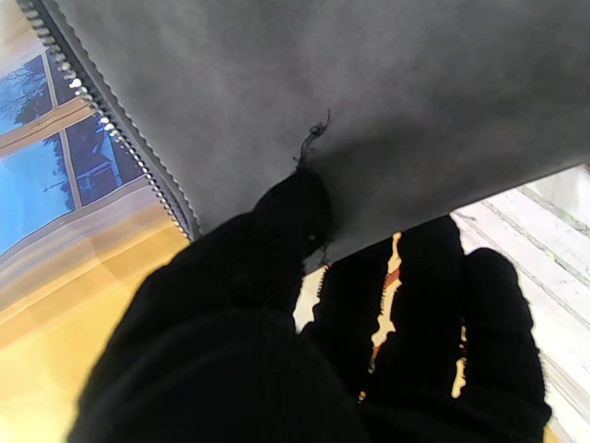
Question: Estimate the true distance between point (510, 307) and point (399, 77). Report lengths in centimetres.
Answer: approx. 8.1 centimeters

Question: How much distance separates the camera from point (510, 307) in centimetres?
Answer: approx. 10.5 centimeters

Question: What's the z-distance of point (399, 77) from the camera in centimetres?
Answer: approx. 10.7 centimeters

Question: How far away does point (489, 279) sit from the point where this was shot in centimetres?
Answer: approx. 11.1 centimeters

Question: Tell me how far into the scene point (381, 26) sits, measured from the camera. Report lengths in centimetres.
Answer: approx. 10.3 centimeters

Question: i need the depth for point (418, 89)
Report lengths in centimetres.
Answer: approx. 10.6 centimeters

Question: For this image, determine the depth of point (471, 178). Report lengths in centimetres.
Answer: approx. 11.2 centimeters

